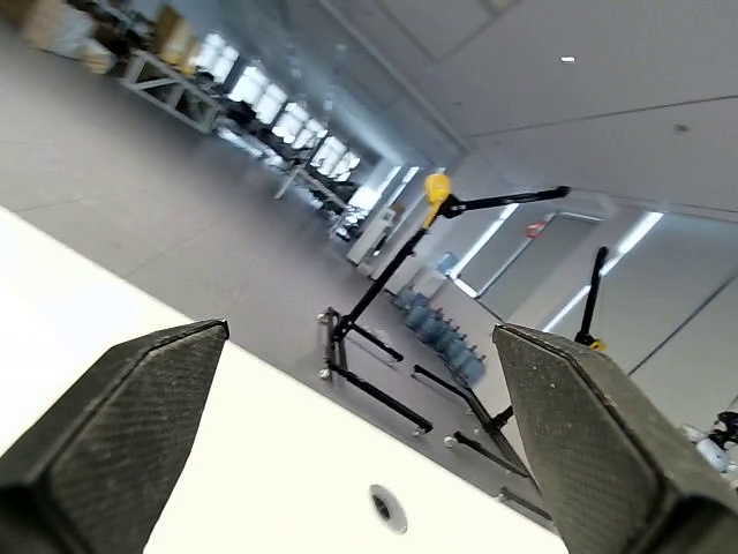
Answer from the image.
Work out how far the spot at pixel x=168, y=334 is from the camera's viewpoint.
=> 7.6 cm.
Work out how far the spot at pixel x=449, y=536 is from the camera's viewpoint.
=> 43.0 cm.
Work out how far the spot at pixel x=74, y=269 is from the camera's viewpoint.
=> 37.3 cm.
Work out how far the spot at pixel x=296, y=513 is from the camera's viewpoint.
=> 31.4 cm.
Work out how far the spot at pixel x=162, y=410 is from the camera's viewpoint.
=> 6.9 cm.
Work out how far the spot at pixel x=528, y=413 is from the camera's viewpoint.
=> 8.1 cm.
